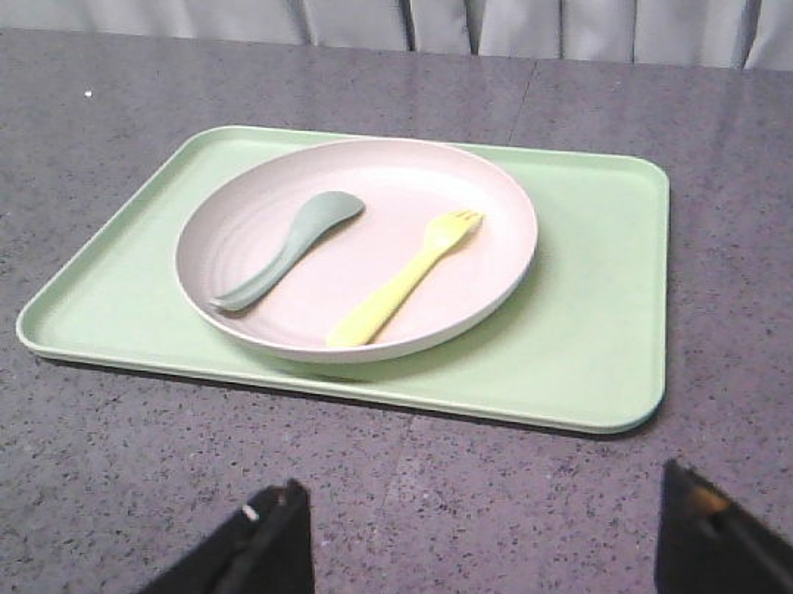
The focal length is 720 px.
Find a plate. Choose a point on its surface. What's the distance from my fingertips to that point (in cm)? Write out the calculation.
Where the fingertips would meet: at (484, 534), depth ~ 11.7 cm
Plate: at (409, 183), depth ~ 52.8 cm
Ahead = object depth - fingertip depth = 52.8 - 11.7 = 41.1 cm
Right of the fingertips ~ -4.4 cm
Down from the fingertips ~ -14.3 cm
Straight-line distance = sqrt(ahead**2 + right**2 + down**2) = sqrt(41.1**2 + (-4.4)**2 + (-14.3)**2) = 43.7 cm
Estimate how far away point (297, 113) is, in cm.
64.6
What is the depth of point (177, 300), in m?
0.46
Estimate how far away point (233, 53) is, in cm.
74.6
